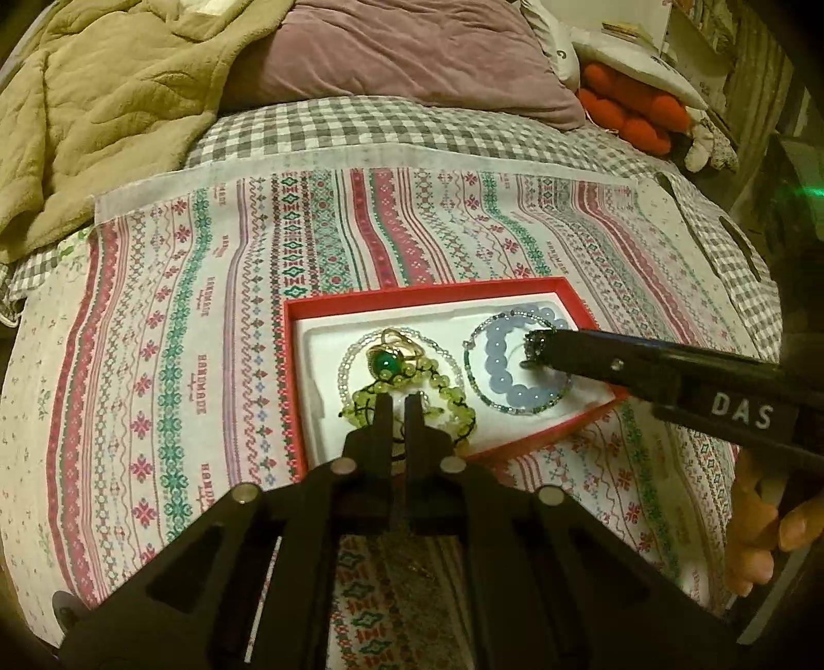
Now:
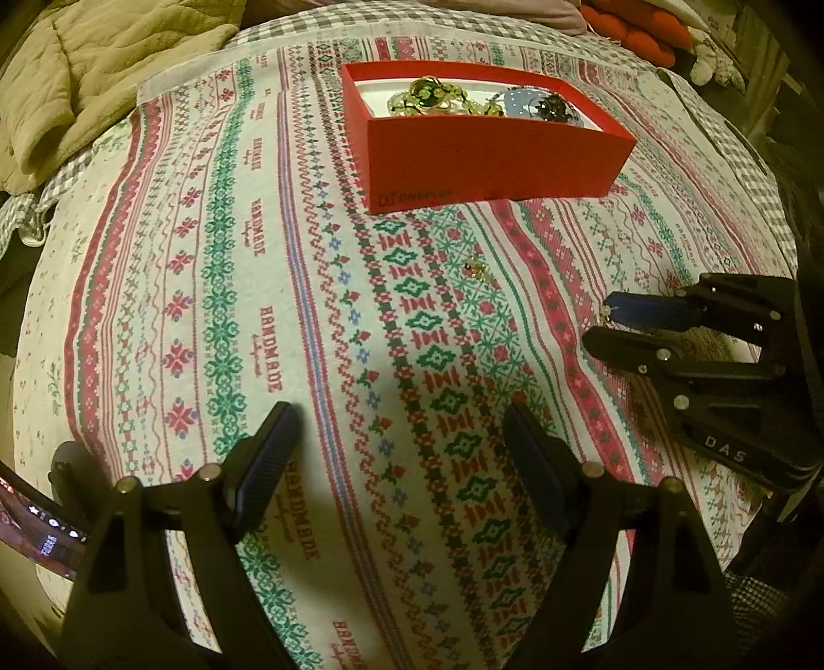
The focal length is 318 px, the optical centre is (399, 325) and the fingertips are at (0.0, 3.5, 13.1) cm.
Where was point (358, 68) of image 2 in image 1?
[306, 304]
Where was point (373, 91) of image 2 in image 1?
[325, 336]
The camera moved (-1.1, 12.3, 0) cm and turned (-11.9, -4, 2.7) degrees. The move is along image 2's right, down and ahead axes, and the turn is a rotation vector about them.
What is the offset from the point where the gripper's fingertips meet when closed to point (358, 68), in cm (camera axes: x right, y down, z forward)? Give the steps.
In image 1: (306, 304)
Lens distortion: too large to triangulate
Depth by eye: about 15.2 cm
Right of the camera: about -2.6 cm
Down from the camera: about -16.4 cm
From the fingertips = (right, down, depth) - fingertips = (-2.6, -16.4, 15.2) - (0.0, 3.5, 13.1) = (-2.6, -19.9, 2.1) cm
Is that point where the fingertips would close? no
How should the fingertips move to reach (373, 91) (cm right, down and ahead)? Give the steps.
In image 1: (325, 336)
Lens distortion: too large to triangulate
Depth by eye: about 16.3 cm
Right of the camera: about -1.7 cm
Down from the camera: about -15.0 cm
From the fingertips = (right, down, depth) - fingertips = (-1.7, -15.0, 16.3) - (0.0, 3.5, 13.1) = (-1.7, -18.5, 3.2) cm
Is that point where the fingertips would close? no
